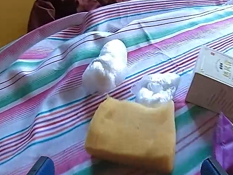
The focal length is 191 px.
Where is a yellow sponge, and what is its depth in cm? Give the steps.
Position in the image: (133, 135)
Opposite edges: (89, 125), (175, 137)
Size in the image = √((175 − 89)² + (137 − 125)²) = 87 px
Physical size ≈ 7.2 cm
Depth = focal length × physical size / size in the image = 191 × 7.2 / 87 = 15.8 cm
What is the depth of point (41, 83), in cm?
22.1
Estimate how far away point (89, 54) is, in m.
0.239
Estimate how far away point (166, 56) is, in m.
0.265
